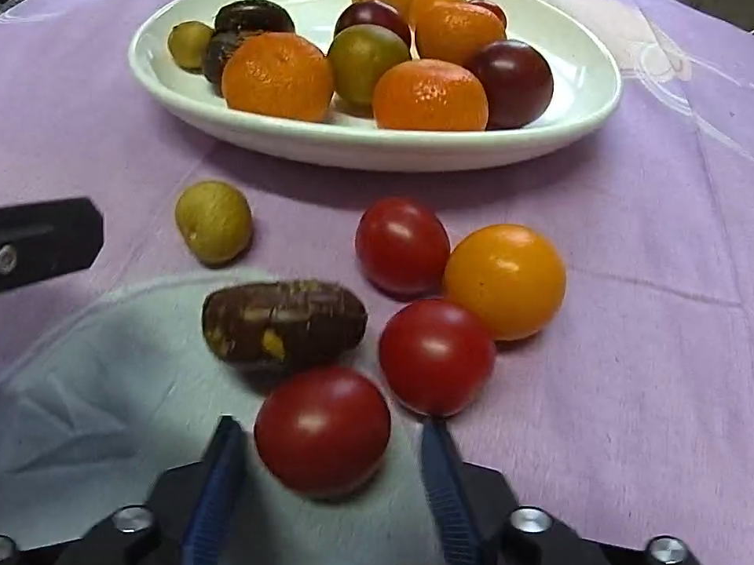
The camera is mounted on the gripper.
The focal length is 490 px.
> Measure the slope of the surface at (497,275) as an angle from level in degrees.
20
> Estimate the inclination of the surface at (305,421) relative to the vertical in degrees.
76
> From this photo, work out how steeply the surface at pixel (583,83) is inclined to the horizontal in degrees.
46
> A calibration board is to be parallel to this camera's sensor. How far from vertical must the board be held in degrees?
52
